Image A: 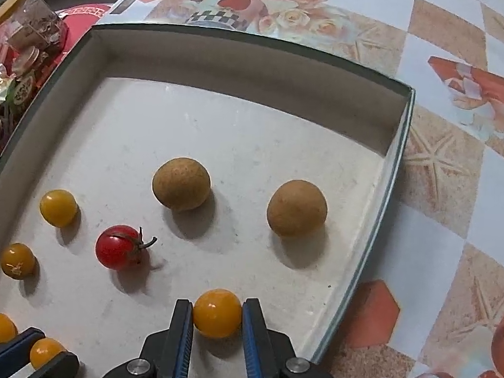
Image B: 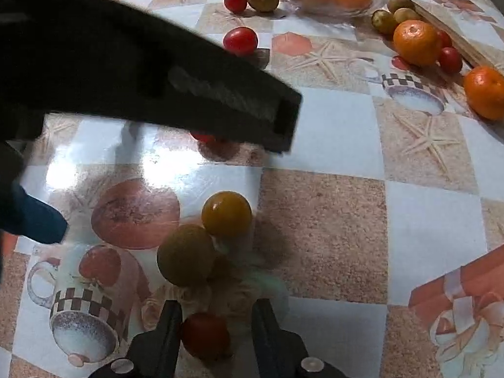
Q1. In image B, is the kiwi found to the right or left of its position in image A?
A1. Left.

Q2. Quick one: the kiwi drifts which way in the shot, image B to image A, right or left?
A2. Right.

